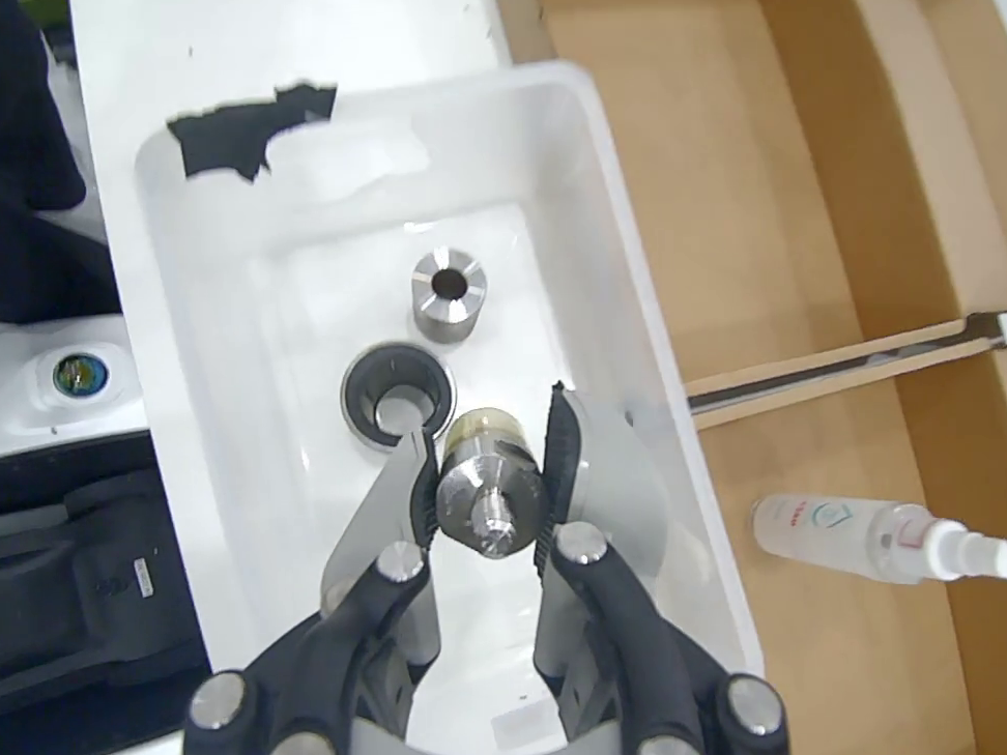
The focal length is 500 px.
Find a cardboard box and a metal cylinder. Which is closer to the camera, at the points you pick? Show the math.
Cardboard box: at (831, 138), depth ≈ 32.3 cm
Metal cylinder: at (449, 286), depth ≈ 25.0 cm
Comparison: 25.0 < 32.3
Answer: metal cylinder
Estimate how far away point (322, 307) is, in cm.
28.8
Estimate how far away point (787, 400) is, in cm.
25.2
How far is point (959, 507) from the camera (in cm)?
31.3
